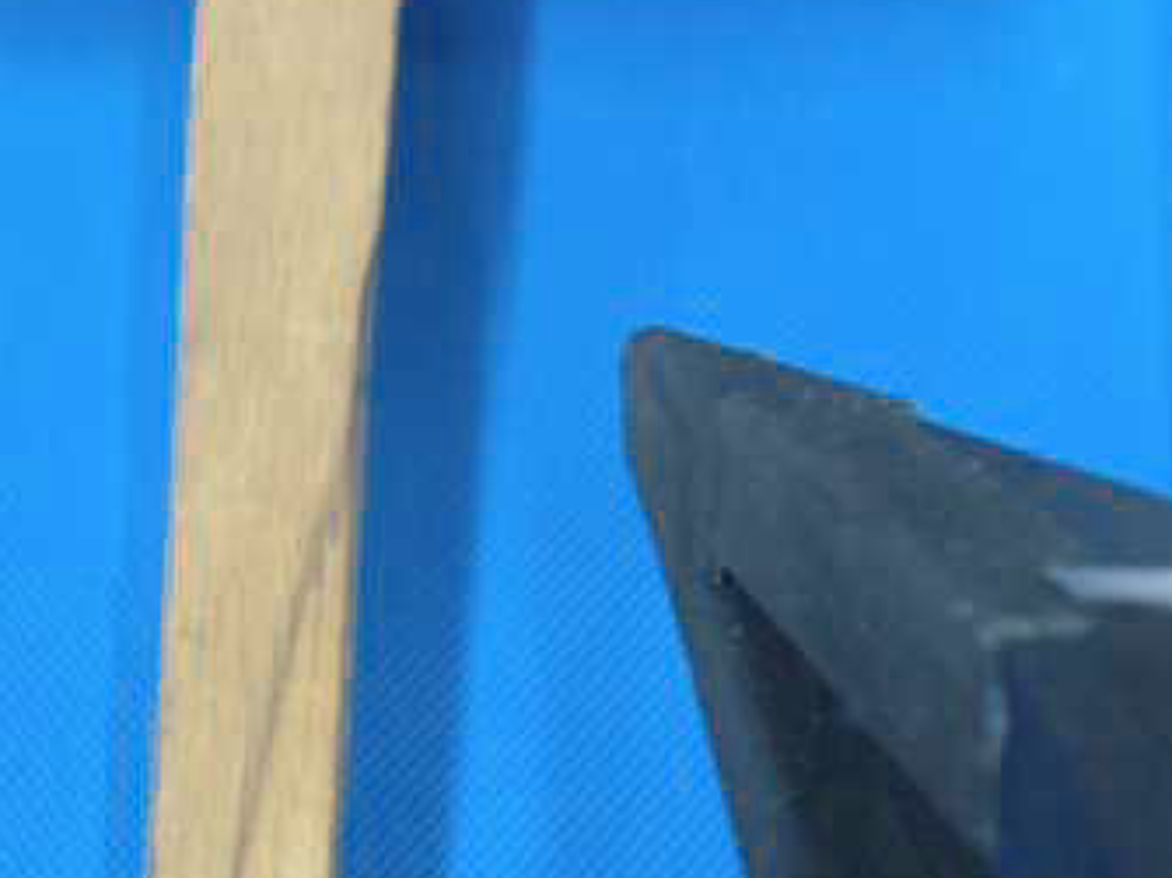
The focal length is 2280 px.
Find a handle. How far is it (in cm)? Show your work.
Position in the image: (274, 547)
Edges: (176, 428), (357, 441)
Apparent span = sqrt((357 - 176)^2 + (441 - 428)^2) = 181 px
Actual span: about 1.9 cm
Distance from the camera = focal length * actual span / apparent span = 2280 * 1.9 / 181 = 23.9 cm
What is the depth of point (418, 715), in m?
0.238
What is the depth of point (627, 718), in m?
0.237
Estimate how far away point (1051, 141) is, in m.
0.255
